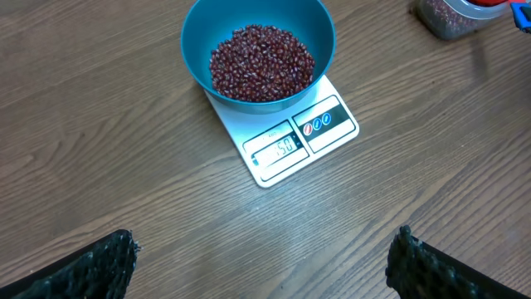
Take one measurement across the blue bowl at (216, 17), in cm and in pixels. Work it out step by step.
True span ≈ 16.0 cm
Edge pixels: (182, 56), (332, 56)
Span in pixels = 332 - 182 = 150 px
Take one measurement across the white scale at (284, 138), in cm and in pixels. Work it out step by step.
True span ≈ 15.1 cm
Edge pixels: (234, 142), (332, 86)
Span in pixels = √((332 - 234)² + (142 - 86)²) = 113 px
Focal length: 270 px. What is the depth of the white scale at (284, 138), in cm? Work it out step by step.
Depth = focal length · true span / span in pixels = 270 · 15.1 / 113 = 36.1 cm
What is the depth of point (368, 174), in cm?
34.9
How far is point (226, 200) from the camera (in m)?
0.34
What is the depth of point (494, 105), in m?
0.38
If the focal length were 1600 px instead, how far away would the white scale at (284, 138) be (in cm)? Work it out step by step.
Depth = focal length · true span / span in pixels = 1600 · 15.1 / 113 = 213.8 cm
